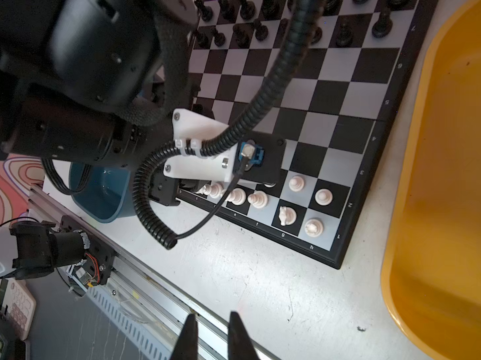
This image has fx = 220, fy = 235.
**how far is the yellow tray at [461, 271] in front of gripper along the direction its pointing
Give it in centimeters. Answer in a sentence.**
The forward distance from the fingertips along the gripper's pointing direction to the yellow tray at [461, 271] is 8.0 cm.

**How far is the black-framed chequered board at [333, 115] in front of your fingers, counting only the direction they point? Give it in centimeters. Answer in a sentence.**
Depth-wise, along the approach, the black-framed chequered board at [333, 115] lies in front of the fingers by 18.4 cm.

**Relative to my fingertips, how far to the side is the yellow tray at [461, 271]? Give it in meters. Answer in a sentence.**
In the left-right direction, the yellow tray at [461, 271] is displaced from the claw by 0.217 m right.

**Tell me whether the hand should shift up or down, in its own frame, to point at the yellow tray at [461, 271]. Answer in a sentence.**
For pointing at the yellow tray at [461, 271], the required vertical shift in the gripper frame is down.

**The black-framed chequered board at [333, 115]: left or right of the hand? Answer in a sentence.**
Compared with the jaws, the black-framed chequered board at [333, 115] is off to the right.

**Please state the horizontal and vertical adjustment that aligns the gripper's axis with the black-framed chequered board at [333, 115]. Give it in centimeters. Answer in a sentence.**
The in-plane displacement from the gripper axis to the black-framed chequered board at [333, 115] amounts to 13.4 cm right and 5.5 cm up.

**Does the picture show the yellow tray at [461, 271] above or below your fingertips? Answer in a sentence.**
The yellow tray at [461, 271] appears above the fingertips in the picture.

